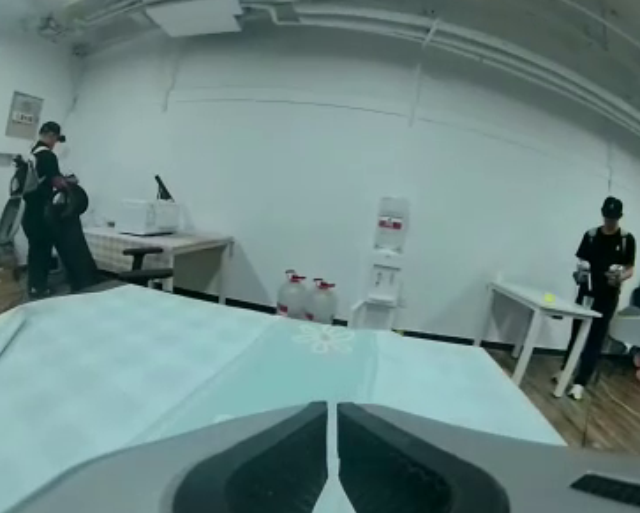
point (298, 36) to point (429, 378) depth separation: 177 centimetres.
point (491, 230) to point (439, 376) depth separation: 174 centimetres.
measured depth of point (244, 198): 248 centimetres.
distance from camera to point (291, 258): 250 centimetres.
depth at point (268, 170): 243 centimetres.
